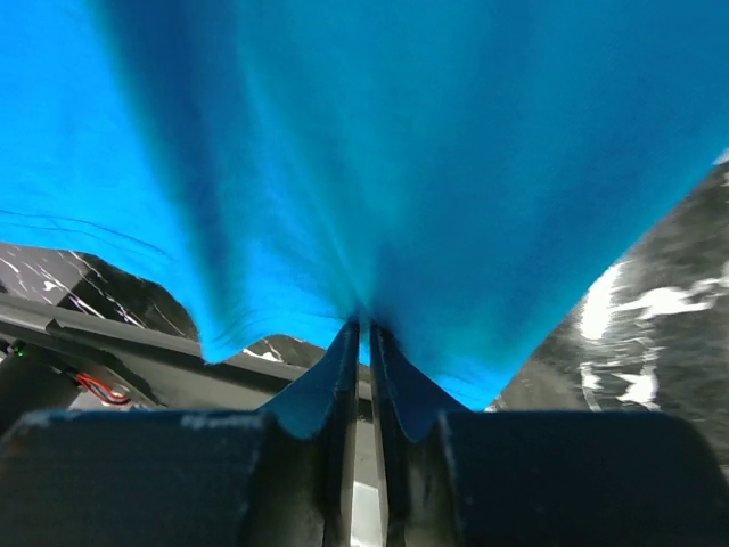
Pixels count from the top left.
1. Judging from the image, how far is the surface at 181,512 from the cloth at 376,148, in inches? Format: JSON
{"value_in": 3.1}
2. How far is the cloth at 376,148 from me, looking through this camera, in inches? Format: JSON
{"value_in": 3.7}
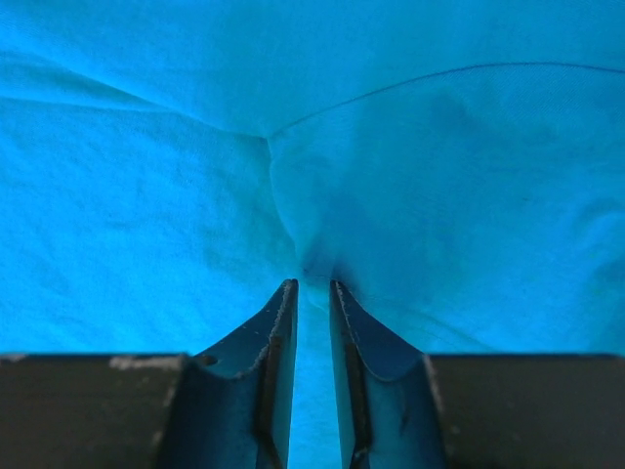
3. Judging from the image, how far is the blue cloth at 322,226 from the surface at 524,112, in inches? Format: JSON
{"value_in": 3.2}
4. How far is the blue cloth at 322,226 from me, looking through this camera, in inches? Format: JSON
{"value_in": 5.8}
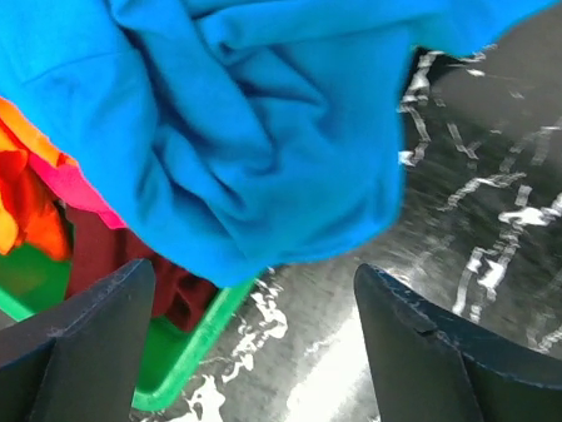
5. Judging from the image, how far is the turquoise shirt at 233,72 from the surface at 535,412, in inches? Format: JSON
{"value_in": 5.0}
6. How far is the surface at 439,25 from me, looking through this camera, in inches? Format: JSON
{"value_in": 6.8}
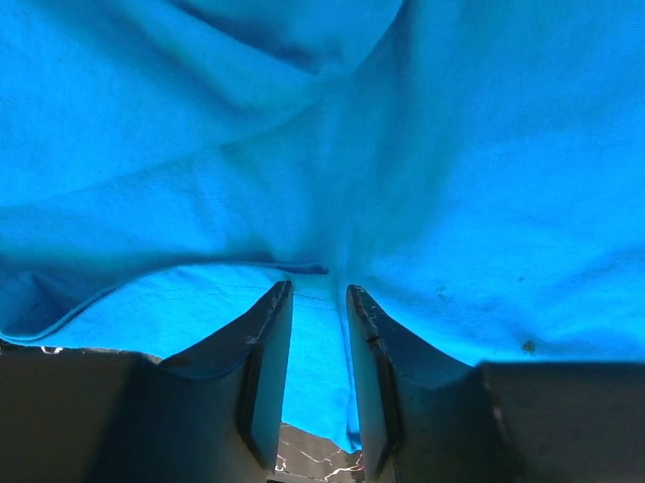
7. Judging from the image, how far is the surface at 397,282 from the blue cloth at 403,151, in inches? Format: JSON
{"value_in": 2.2}
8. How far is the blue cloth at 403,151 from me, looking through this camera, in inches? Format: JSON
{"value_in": 5.2}
